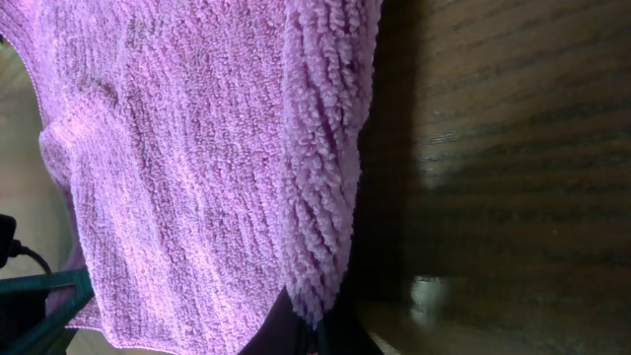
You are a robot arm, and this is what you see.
depth of the surface at <46, 200>
1. 28.5 centimeters 2. 52.0 centimeters
Answer: 1
Give the depth of the surface at <99, 208> relative to the camera.
1. 19.0 centimeters 2. 11.7 centimeters
Answer: 1
Which is the closer of the two, the surface at <604, 287> or the surface at <67, 331>?
1. the surface at <604, 287> 2. the surface at <67, 331>
Answer: 1
What's the z-distance of the surface at <420, 238> from the camera?
1. 14.5 centimeters 2. 7.4 centimeters
Answer: 2
Let me know the depth of the surface at <312, 304>.
1. 10.6 centimeters 2. 7.0 centimeters 3. 16.0 centimeters
Answer: 2
Quick one: depth of the surface at <258, 319>?
1. 11.1 centimeters 2. 6.6 centimeters 3. 18.7 centimeters 4. 3.9 centimeters
Answer: 1
